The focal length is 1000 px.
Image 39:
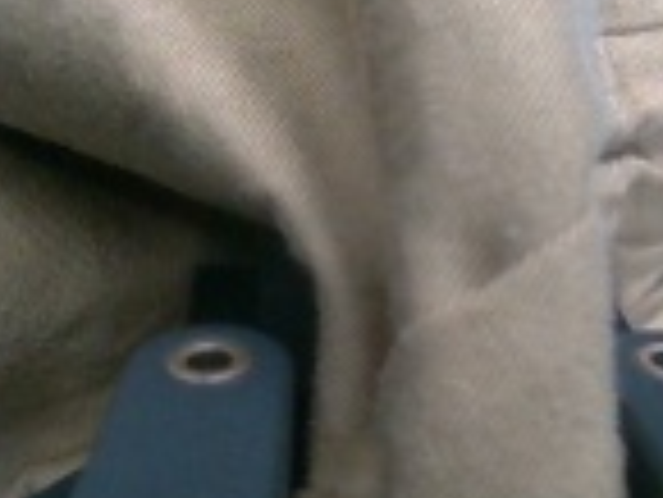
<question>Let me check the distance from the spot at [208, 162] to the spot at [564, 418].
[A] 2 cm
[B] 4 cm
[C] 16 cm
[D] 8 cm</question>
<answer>B</answer>
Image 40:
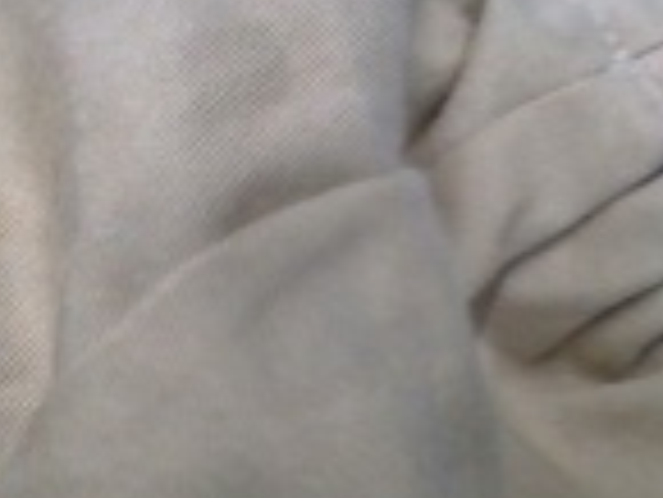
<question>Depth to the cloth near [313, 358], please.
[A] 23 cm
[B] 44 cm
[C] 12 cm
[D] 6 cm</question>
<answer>D</answer>
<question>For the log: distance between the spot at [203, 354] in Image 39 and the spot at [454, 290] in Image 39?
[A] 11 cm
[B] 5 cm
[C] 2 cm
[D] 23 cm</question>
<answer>C</answer>
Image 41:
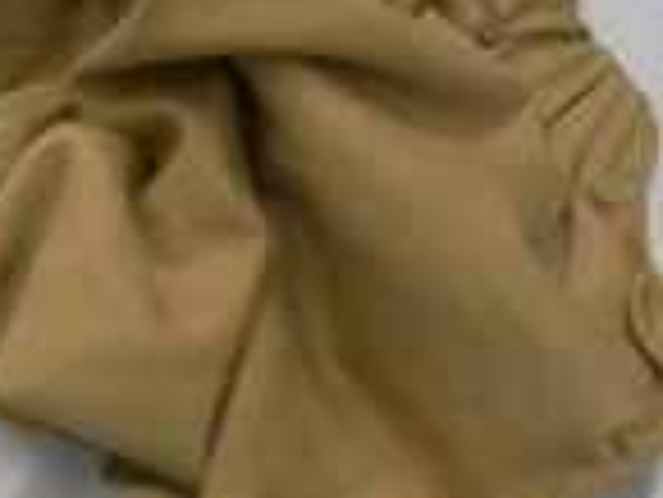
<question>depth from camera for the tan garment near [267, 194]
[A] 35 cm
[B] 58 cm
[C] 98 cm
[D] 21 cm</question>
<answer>D</answer>
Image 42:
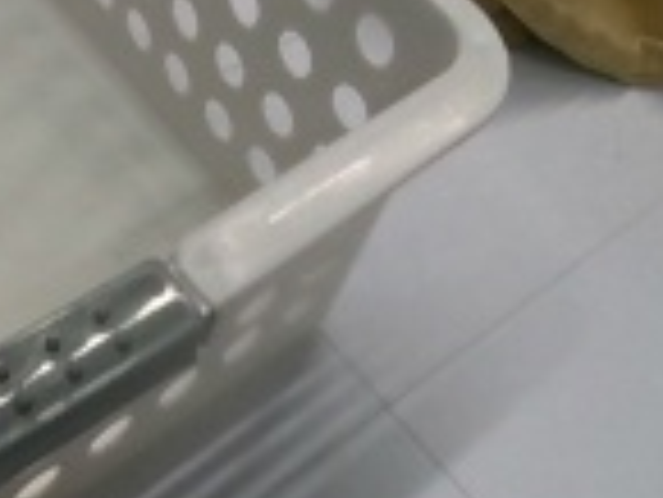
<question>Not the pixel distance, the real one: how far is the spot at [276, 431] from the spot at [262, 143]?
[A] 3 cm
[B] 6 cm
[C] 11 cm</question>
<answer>B</answer>
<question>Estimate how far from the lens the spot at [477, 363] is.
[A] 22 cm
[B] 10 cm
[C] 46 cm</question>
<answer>A</answer>
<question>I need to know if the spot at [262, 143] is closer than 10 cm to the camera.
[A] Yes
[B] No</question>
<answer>B</answer>
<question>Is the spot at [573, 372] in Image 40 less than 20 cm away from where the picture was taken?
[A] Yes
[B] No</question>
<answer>A</answer>
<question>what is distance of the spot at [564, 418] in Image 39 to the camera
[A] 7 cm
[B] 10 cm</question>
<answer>A</answer>
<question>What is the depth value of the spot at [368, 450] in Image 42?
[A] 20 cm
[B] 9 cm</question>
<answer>A</answer>
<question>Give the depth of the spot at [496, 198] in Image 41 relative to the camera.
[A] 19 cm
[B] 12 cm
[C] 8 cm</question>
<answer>A</answer>
